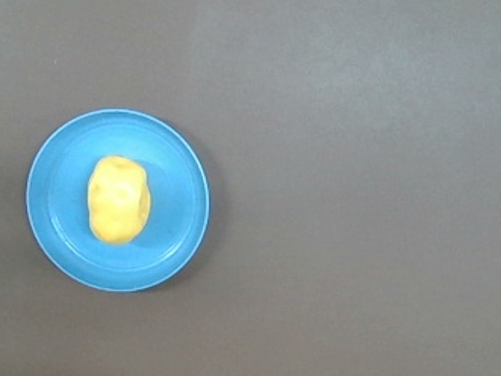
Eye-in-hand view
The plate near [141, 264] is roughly 19.9 centimetres across.
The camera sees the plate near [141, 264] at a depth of 65.7 centimetres.
